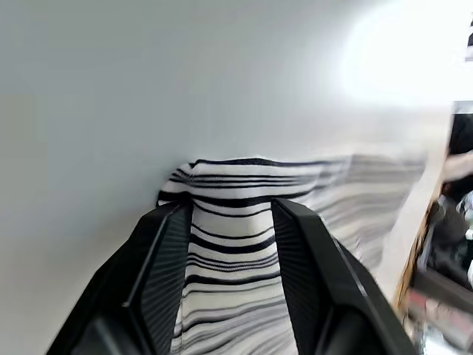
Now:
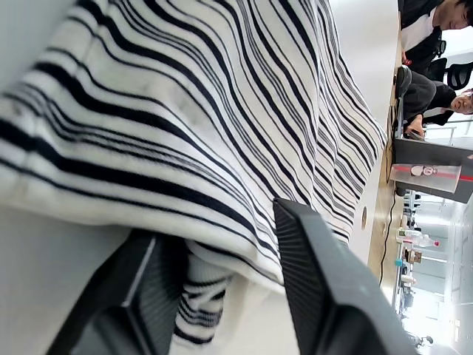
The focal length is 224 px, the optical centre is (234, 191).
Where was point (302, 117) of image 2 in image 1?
hidden
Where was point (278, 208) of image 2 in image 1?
on the gripper
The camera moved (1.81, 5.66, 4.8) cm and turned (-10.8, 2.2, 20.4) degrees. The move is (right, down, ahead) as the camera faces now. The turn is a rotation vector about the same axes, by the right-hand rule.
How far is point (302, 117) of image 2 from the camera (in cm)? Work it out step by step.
Same point in image 1: hidden, so can't triangulate
Depth by eye: about 13.7 cm
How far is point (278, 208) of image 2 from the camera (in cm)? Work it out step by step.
Same point in image 1: it moves with the camera, so can't triangulate
Depth by eye: about 8.3 cm
